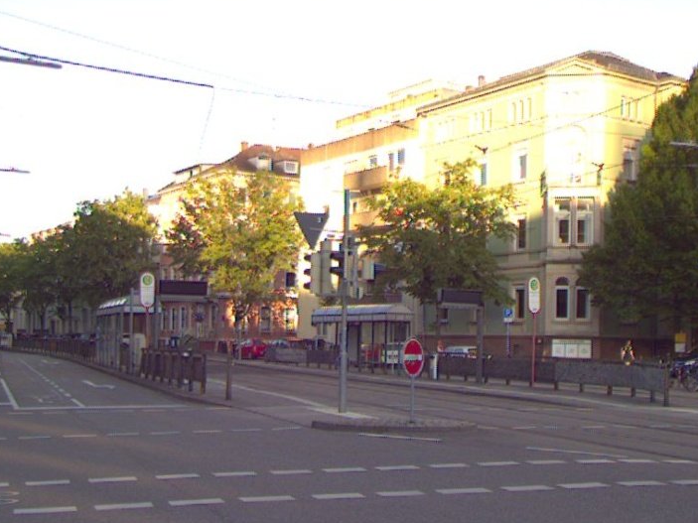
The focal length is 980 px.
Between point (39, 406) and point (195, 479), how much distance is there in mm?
9962

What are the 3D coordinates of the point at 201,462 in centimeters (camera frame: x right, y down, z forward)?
(-169, 221, 1095)

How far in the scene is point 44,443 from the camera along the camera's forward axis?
13028 millimetres

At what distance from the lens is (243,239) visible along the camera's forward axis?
7572cm

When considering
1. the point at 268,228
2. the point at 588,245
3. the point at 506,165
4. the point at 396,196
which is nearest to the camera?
the point at 588,245

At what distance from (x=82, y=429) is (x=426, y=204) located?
42962 millimetres

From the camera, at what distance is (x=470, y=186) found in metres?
53.2

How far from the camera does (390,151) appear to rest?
67.2 m

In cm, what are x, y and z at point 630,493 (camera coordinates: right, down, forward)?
(269, 214, 939)

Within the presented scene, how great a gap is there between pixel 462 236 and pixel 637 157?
32.6 ft

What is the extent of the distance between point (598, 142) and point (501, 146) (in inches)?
223

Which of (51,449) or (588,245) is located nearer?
(51,449)

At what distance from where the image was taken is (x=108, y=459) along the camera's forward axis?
446 inches

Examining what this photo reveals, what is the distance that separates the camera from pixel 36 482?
32.0 feet

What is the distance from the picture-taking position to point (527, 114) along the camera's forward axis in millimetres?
56739

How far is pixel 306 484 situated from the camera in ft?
31.3

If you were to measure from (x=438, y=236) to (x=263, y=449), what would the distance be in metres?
42.0

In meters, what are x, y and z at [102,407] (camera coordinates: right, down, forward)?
(-4.73, 2.69, 18.46)

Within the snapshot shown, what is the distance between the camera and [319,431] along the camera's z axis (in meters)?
14.6

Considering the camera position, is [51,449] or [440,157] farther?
[440,157]

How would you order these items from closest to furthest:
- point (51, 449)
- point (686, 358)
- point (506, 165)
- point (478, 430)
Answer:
point (51, 449) → point (478, 430) → point (686, 358) → point (506, 165)

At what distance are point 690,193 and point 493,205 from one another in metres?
15.2

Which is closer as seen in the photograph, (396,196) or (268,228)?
(396,196)
